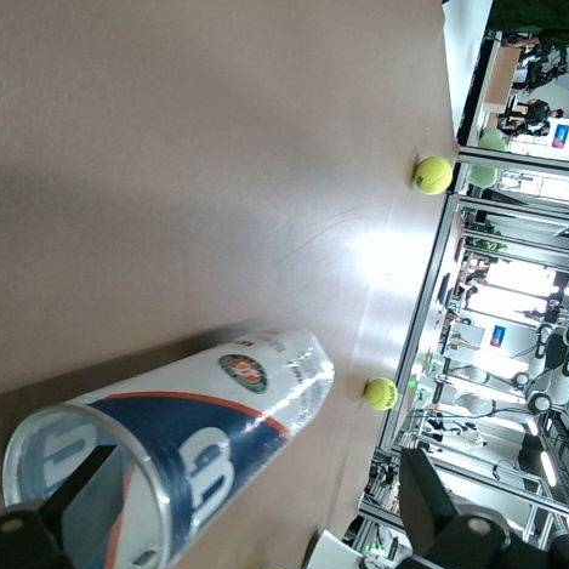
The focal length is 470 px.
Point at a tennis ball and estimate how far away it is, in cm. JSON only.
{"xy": [381, 394], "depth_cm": 97.5}
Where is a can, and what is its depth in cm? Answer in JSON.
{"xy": [198, 424], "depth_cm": 19.5}
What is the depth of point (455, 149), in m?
1.427
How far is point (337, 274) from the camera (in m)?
0.573
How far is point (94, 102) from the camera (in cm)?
17.8
